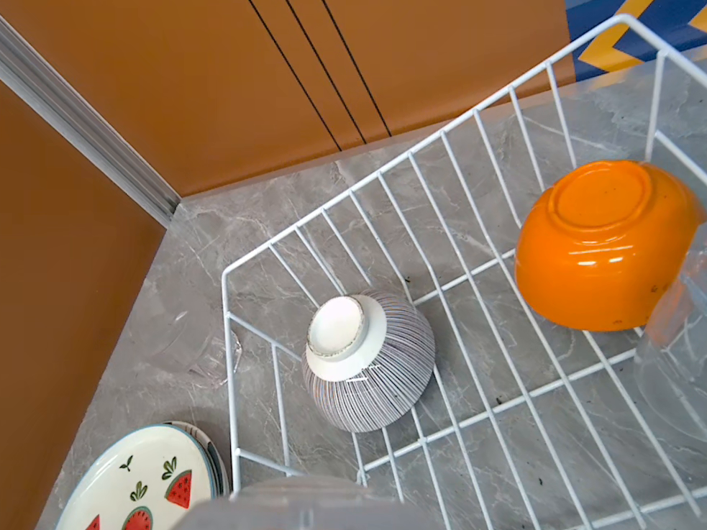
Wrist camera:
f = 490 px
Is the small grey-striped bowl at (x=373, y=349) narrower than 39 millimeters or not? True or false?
False
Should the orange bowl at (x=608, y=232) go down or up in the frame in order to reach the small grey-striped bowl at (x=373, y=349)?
Down
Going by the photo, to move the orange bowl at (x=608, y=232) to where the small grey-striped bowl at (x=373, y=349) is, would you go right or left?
Left
